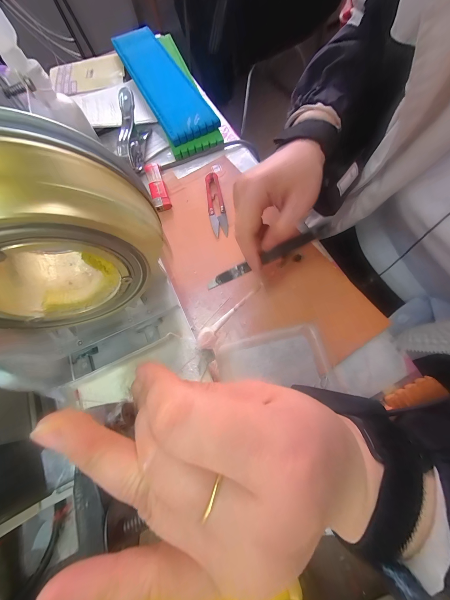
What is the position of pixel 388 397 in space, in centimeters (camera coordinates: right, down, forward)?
(15.7, 9.3, 21.4)

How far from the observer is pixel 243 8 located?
78.0cm

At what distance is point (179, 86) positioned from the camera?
375mm

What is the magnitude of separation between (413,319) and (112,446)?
0.36 meters

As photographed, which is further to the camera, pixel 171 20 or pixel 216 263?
pixel 171 20

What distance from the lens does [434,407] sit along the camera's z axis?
0.570ft

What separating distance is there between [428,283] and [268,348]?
0.23m

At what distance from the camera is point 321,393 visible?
196 mm

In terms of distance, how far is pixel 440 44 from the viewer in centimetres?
13.2

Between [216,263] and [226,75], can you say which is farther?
[226,75]

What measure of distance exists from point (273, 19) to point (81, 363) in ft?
4.36

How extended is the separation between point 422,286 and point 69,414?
0.38 m

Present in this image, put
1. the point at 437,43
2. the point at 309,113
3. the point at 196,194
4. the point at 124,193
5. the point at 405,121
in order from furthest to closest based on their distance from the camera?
the point at 196,194 > the point at 309,113 > the point at 405,121 > the point at 437,43 > the point at 124,193

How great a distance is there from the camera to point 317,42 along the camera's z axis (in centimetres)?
115.3

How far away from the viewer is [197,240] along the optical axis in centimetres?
29.7

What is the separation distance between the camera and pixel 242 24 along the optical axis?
828 millimetres

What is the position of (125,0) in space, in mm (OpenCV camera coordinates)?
(-499, -1509, 1126)

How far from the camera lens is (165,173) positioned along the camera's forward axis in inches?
13.43

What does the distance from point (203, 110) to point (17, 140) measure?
36.4 centimetres

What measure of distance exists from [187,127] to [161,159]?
60mm

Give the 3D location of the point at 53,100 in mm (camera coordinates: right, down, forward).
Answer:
(-206, -239, 268)

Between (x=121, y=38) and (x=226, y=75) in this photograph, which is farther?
(x=226, y=75)

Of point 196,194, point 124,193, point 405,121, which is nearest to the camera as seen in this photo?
point 124,193
